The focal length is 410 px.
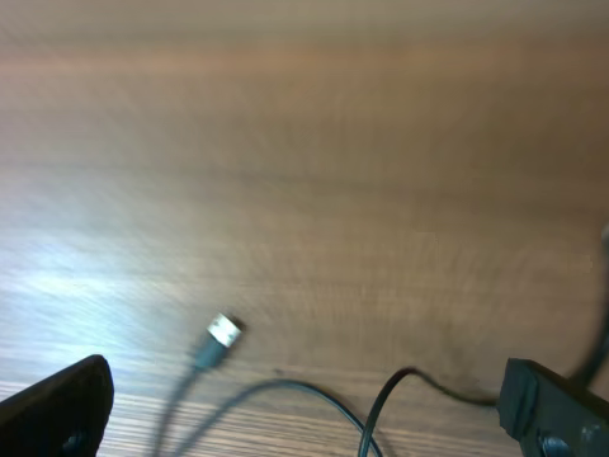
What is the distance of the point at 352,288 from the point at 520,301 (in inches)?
3.71

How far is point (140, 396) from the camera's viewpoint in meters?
0.239

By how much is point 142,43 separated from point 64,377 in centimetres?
28.9

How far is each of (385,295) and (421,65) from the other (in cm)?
15.5

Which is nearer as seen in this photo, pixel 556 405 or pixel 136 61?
pixel 556 405

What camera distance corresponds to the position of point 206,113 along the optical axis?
28.3 cm

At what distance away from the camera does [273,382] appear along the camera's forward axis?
23.2cm

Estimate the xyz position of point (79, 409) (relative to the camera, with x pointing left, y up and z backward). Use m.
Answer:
(0.045, -0.036, -0.082)

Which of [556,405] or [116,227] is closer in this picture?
[556,405]

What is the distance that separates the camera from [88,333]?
0.253m

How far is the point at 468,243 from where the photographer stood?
0.238 meters

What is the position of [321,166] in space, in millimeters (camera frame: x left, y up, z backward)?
(-11, 39, -262)

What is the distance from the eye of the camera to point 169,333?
24.6 cm

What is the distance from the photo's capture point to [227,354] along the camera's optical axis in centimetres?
23.9

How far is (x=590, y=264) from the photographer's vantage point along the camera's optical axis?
8.91 inches

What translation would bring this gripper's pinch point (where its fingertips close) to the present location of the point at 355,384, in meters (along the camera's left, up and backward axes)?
(-0.027, -0.051, -0.131)

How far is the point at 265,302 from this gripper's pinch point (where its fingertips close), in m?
0.151

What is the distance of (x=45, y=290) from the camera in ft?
0.867

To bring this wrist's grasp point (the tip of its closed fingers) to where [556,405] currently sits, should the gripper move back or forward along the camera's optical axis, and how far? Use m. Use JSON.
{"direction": "back", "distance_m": 0.018}

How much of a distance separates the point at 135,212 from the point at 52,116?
0.105 meters

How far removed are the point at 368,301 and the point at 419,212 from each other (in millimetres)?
61

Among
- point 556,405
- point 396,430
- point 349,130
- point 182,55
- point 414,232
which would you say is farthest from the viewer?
point 182,55

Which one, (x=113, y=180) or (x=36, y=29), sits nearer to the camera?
(x=113, y=180)

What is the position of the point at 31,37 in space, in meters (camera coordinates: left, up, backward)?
(0.211, 0.148, -0.320)

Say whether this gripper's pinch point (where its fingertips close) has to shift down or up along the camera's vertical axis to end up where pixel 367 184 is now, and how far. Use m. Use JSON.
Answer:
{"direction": "up", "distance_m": 0.062}

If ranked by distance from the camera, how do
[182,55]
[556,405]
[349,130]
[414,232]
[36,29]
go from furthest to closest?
[36,29]
[182,55]
[349,130]
[414,232]
[556,405]

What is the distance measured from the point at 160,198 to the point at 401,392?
189 millimetres
